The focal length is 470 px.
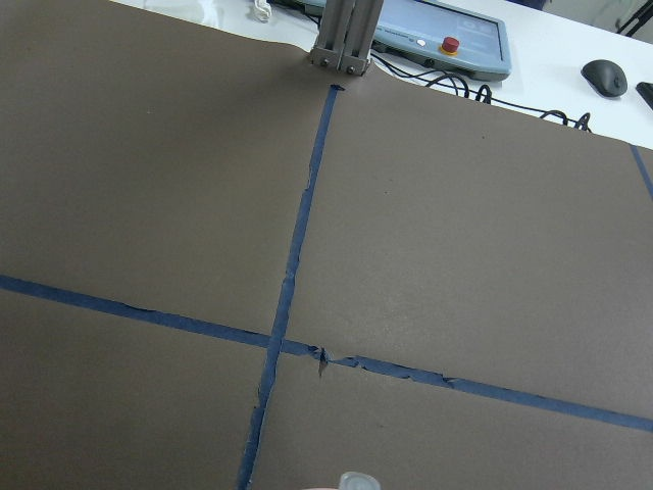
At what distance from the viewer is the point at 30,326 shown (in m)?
0.307

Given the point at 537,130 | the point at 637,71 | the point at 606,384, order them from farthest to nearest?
the point at 637,71 > the point at 537,130 > the point at 606,384

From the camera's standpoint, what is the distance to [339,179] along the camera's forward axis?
46.2 centimetres

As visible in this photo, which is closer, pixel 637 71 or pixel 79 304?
pixel 79 304

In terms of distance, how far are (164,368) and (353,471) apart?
13.7 centimetres

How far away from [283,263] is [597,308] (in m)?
0.286

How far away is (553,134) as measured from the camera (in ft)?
1.974

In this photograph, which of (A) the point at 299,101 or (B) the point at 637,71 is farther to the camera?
(B) the point at 637,71

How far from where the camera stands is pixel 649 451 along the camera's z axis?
1.140 ft

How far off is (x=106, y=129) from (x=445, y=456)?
0.394 metres

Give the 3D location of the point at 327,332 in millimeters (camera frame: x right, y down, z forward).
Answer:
(0, 63, 352)

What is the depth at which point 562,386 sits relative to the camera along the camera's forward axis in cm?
36.7

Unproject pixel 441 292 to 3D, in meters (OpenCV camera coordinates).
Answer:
(0.096, 0.038, 0.400)

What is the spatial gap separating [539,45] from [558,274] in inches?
30.41

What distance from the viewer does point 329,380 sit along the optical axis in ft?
1.078

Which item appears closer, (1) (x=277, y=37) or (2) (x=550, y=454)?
(2) (x=550, y=454)

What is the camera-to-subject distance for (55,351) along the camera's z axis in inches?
11.84

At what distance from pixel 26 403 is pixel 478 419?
0.291 meters

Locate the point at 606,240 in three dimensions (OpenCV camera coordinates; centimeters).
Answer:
(29.0, -0.8, 49.2)

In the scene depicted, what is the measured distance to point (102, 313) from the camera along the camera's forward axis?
32.4 centimetres

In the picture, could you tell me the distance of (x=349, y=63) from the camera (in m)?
0.563

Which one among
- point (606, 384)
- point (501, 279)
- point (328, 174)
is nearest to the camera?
point (606, 384)

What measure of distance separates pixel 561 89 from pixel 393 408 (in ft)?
2.696
